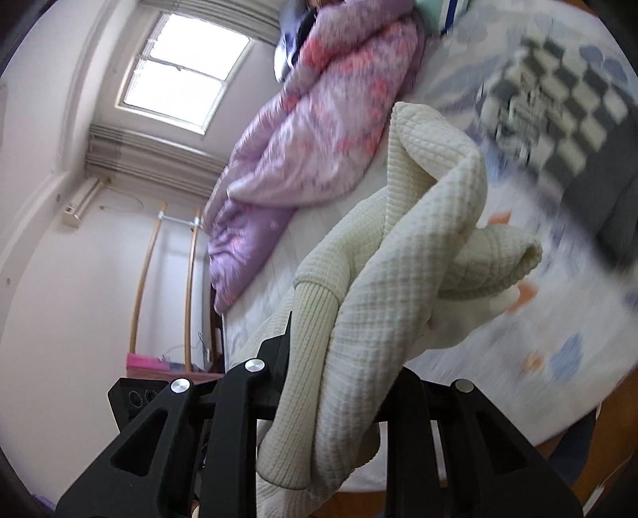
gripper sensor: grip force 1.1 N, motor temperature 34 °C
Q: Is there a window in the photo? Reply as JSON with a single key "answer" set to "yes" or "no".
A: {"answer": "yes"}
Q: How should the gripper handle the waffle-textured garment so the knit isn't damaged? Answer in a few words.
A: Grip gently and avoid stretching it.
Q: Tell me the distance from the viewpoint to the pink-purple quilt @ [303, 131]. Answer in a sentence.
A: It's 2.4 ft away.
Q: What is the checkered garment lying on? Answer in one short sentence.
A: The checkered garment is lying on the bed's patterned sheet.
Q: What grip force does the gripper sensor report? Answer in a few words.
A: 1.1 N
